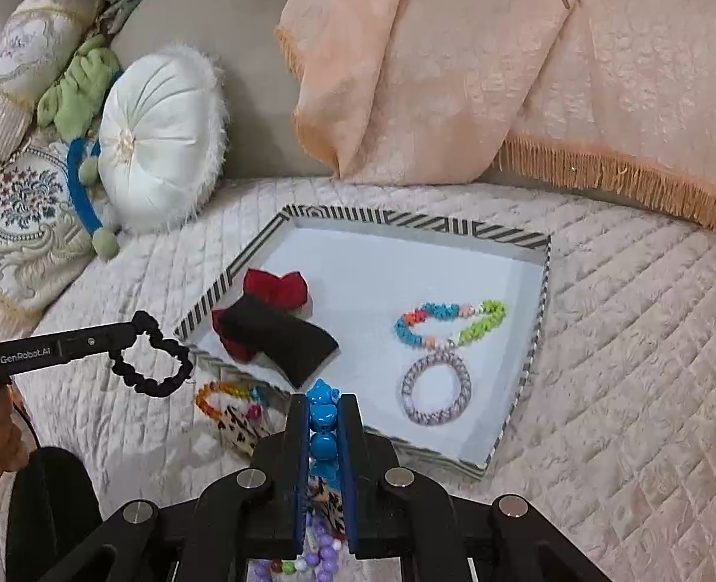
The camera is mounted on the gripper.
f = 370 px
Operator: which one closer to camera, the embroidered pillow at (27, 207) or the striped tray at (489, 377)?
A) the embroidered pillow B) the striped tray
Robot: B
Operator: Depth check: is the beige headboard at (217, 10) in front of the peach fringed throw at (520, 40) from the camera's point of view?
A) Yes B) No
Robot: B
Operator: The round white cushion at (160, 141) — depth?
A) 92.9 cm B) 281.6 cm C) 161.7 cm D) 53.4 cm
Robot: D
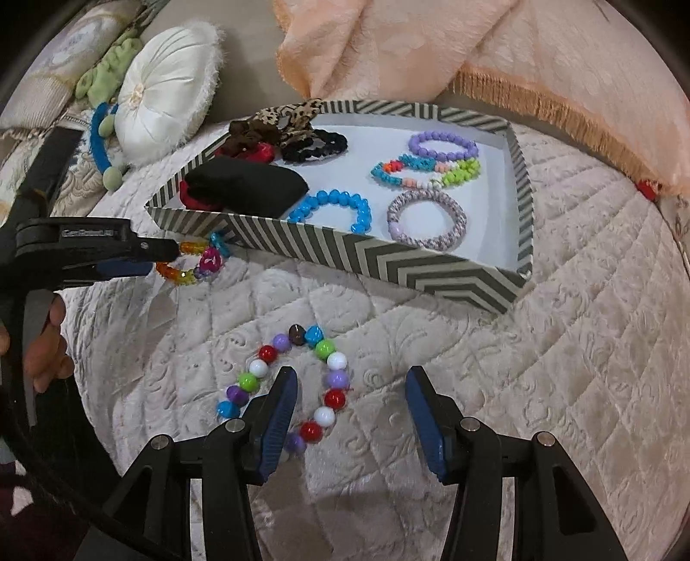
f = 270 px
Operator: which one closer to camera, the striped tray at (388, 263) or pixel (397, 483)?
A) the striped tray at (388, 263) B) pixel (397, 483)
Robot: B
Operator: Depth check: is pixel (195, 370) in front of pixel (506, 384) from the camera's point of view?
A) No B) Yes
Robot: A
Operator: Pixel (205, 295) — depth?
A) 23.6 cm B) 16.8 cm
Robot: B
